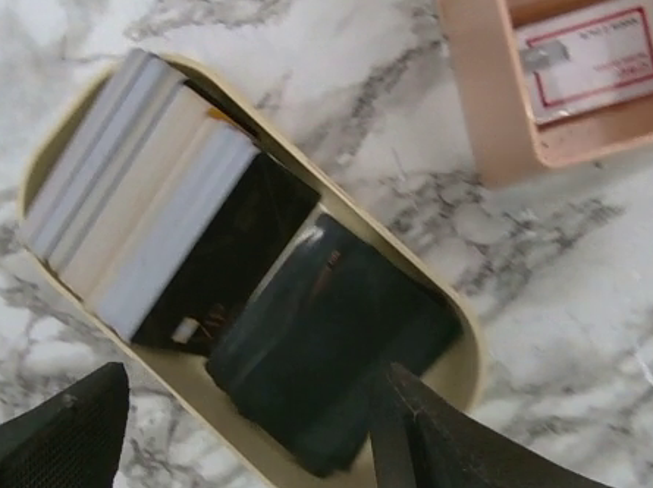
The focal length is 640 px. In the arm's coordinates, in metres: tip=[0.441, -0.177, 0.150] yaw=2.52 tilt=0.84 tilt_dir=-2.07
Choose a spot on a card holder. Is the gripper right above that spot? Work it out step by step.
Card holder: pixel (457, 374)
Going straight down, the gripper lands at: (293, 332)
Gap right in the image ≈ 0.065 m
Gap up in the image ≈ -0.016 m
Image right, in the arm's axes = (cos(yaw), sin(yaw)) = (cos(2.52), sin(2.52)) = (-0.813, 0.582)
Image up, in the arm's axes = (-sin(yaw), cos(yaw)) = (-0.582, -0.813)
Move = gap right × image right + gap up × image up = 0.065 × (-0.813, 0.582) + (-0.016) × (-0.582, -0.813) = (-0.044, 0.051) m
New position = tip + move = (0.441, -0.177) + (-0.044, 0.051) = (0.397, -0.126) m
Length of the move = √((-0.044)² + 0.051²) = 0.067 m
Lined up (within 0.02 m)? 0.067 ≥ 0.02, so no
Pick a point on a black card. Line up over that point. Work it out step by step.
Black card: pixel (270, 202)
Going straight down, the gripper lands at: (293, 332)
Gap right in the image ≈ -0.007 m
Gap up in the image ≈ 0.051 m
Image right, in the arm's axes = (cos(yaw), sin(yaw)) = (cos(2.52), sin(2.52)) = (-0.813, 0.582)
Image up, in the arm's axes = (-sin(yaw), cos(yaw)) = (-0.582, -0.813)
Move = gap right × image right + gap up × image up = -0.007 × (-0.813, 0.582) + 0.051 × (-0.582, -0.813) = (-0.024, -0.046) m
New position = tip + move = (0.441, -0.177) + (-0.024, -0.046) = (0.417, -0.223) m
Length of the move = √((-0.024)² + (-0.046)²) = 0.052 m
Already lined up (within 0.02 m)? 0.052 ≥ 0.02, so no
